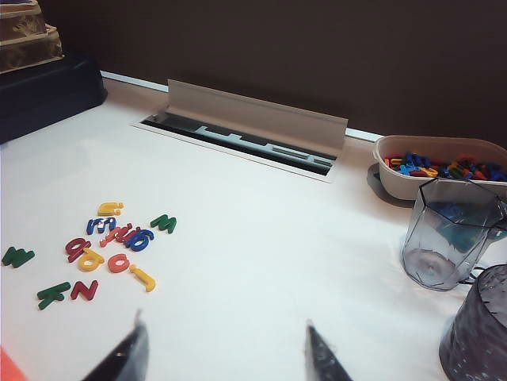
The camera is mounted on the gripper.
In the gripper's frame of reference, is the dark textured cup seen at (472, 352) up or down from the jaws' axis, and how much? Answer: down 7.1 inches
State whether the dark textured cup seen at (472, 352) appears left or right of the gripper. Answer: right
